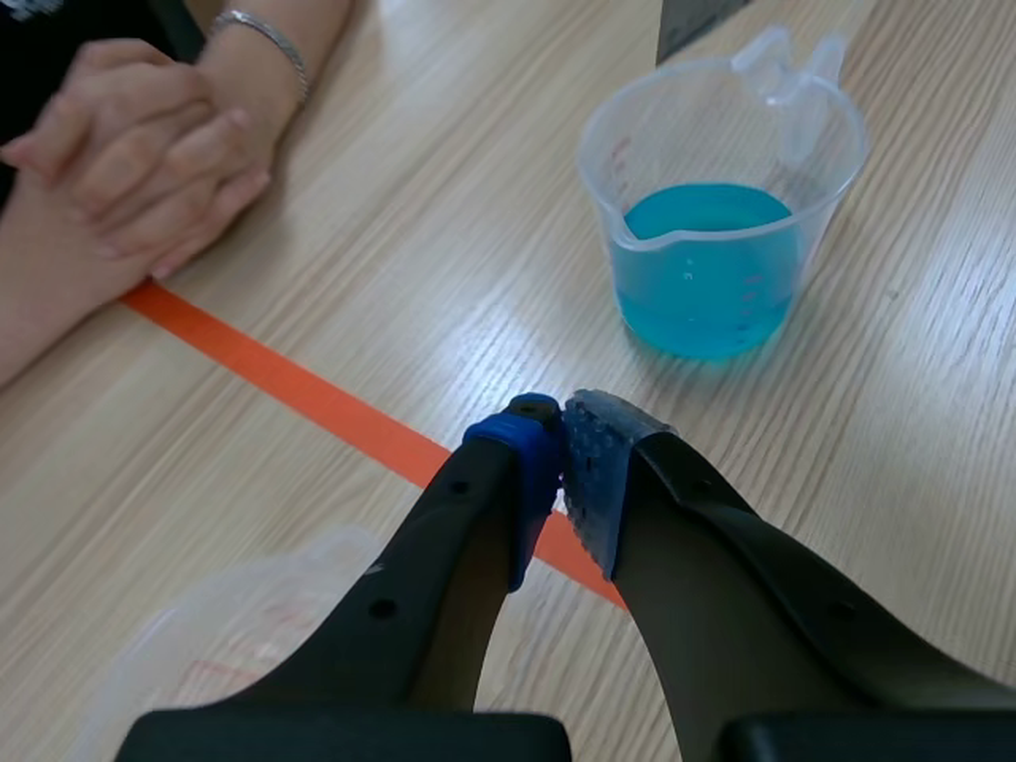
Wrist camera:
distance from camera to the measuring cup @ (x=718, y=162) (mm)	266
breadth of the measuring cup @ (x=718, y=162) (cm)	8.4
